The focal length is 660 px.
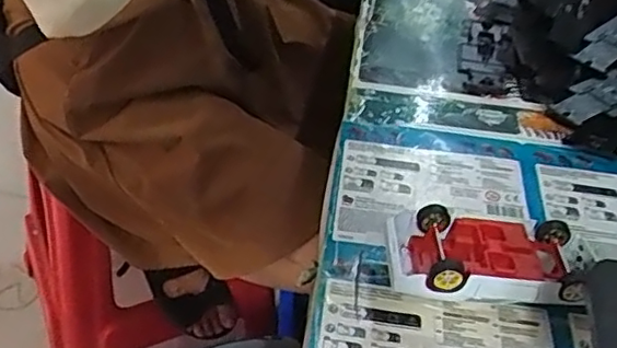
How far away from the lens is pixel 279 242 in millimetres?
721

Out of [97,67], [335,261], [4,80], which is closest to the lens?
[335,261]

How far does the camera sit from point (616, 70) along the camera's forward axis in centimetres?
58.0

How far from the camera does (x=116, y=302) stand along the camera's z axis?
3.271 feet

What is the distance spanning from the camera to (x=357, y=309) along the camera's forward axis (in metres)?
0.39

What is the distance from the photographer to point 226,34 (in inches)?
32.95

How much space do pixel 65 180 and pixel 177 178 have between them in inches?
7.06

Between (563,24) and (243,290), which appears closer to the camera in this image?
(563,24)

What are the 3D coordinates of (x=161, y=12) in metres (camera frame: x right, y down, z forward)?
(-0.164, -0.179, 0.731)

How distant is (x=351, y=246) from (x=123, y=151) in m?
0.39

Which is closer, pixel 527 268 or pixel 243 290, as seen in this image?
pixel 527 268

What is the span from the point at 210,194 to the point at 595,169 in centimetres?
40.6

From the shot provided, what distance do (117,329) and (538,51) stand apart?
740 millimetres

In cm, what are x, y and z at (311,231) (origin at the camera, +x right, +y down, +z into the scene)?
(0.3, 6.1, 69.9)

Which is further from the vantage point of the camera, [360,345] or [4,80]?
[4,80]

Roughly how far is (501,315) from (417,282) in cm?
6.3

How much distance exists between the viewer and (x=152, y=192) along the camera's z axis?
29.10 inches

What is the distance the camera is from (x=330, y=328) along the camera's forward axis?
37.5 cm

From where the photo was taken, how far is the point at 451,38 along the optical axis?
66.4cm

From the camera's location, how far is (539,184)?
0.49 m

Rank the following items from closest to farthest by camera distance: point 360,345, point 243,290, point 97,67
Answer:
1. point 360,345
2. point 97,67
3. point 243,290

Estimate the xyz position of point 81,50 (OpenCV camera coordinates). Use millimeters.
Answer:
(-244, -132, 706)

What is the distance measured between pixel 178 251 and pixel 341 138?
0.37m
